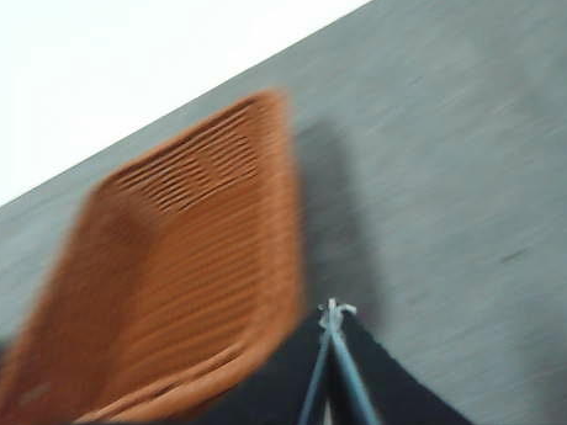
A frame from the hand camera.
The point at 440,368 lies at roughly 24.7 cm from the camera.
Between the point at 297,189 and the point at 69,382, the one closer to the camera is the point at 69,382.
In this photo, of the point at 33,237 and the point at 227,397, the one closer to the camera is the point at 227,397.
